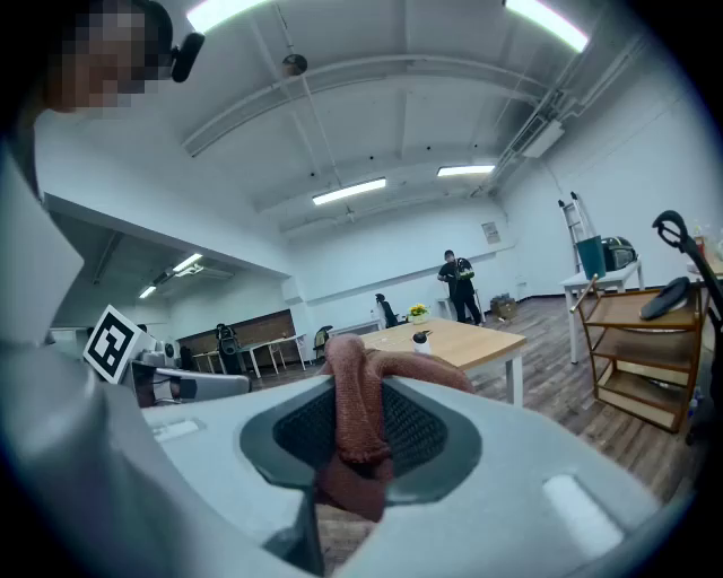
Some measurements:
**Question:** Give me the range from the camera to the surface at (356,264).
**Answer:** approx. 388 centimetres

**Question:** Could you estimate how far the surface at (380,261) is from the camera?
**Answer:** approx. 385 centimetres

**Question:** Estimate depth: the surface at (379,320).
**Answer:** approx. 293 centimetres

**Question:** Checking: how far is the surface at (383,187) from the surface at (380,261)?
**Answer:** approx. 161 centimetres

